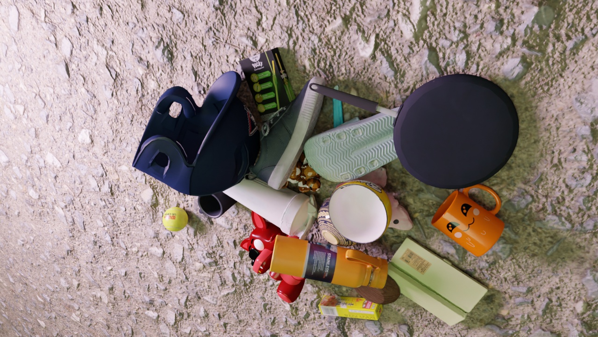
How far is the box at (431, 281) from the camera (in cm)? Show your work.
Edges: (393, 255), (472, 309)
Physical size across the line of sight ≈ 19.7 cm
Size in the image = √((472 - 393)² + (309 - 255)²) = 96 px
Focal length ≈ 430 px
Distance from the camera = focal length × physical size / size in the image = 430 × 19.7 / 96 = 88.2 cm
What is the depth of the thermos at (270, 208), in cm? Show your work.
Edges: (223, 191), (314, 221)
Physical size across the line of sight ≈ 21.2 cm
Size in the image = √((314 - 223)² + (221 - 191)²) = 96 px
Distance from the camera = focal length × physical size / size in the image = 430 × 21.2 / 96 = 95.0 cm
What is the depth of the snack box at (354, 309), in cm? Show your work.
Edges: (319, 304), (382, 310)
Physical size across the line of sight ≈ 15.0 cm
Size in the image = √((382 - 319)² + (310 - 304)²) = 63 px
Distance from the camera = focal length × physical size / size in the image = 430 × 15.0 / 63 = 102.4 cm
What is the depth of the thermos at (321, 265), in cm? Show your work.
Edges: (272, 253), (387, 275)
Physical size across the line of sight ≈ 23.7 cm
Size in the image = √((387 - 272)² + (275 - 253)²) = 117 px
Distance from the camera = focal length × physical size / size in the image = 430 × 23.7 / 117 = 87.1 cm
